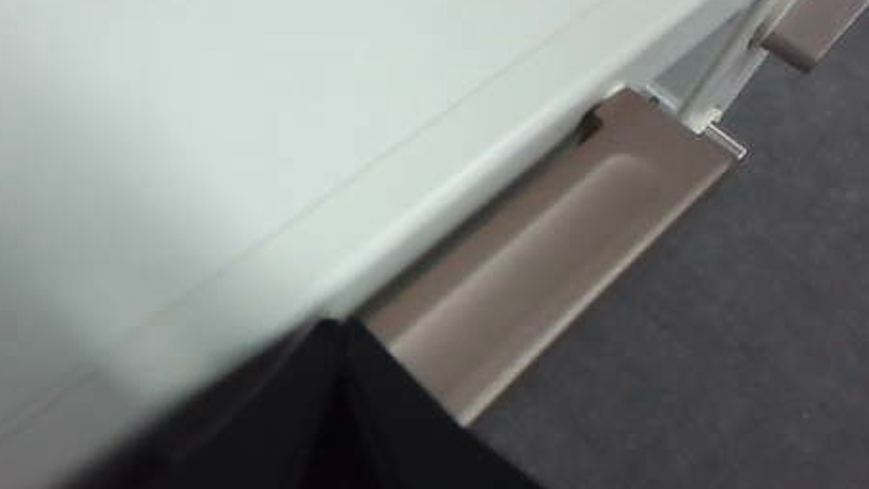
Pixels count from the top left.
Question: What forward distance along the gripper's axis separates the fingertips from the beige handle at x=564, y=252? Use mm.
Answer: Roughly 37 mm.

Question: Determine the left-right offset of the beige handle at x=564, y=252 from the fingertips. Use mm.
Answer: From here, 40 mm to the right.

